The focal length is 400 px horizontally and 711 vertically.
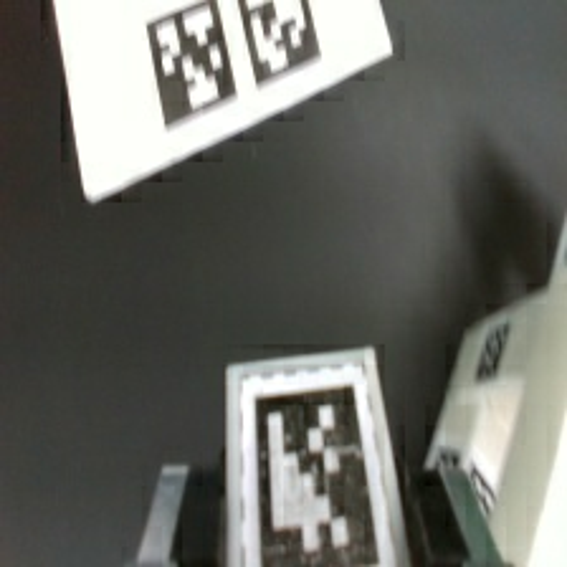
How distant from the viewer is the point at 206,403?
0.766ft

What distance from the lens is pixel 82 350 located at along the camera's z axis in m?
0.230

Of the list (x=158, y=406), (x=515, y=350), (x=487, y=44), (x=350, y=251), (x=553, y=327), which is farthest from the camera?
(x=487, y=44)

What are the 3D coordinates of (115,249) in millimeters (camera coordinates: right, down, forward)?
(-103, -10, 241)

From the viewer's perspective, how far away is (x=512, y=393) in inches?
7.45

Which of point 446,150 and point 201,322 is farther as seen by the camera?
point 446,150

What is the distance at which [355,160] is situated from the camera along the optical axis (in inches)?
10.60

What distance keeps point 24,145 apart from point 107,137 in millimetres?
49

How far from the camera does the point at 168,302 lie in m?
0.240

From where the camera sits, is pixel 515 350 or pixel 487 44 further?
pixel 487 44

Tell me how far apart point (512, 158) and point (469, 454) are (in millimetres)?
138

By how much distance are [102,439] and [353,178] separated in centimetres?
17.7

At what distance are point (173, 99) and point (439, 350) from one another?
0.193m

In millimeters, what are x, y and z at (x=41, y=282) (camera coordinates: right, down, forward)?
(-143, 1, 233)

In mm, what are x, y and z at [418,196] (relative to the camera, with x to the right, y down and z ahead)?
(89, -32, 271)

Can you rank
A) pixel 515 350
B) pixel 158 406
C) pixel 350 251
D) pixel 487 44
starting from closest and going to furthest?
pixel 515 350 < pixel 158 406 < pixel 350 251 < pixel 487 44

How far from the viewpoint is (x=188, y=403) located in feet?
0.762

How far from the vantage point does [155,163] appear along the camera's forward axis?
0.251 m

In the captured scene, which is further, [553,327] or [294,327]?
[294,327]

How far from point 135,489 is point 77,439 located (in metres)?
0.036

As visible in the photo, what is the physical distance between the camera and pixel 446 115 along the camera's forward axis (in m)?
0.283

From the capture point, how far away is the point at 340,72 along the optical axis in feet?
0.913

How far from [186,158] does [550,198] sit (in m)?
0.252
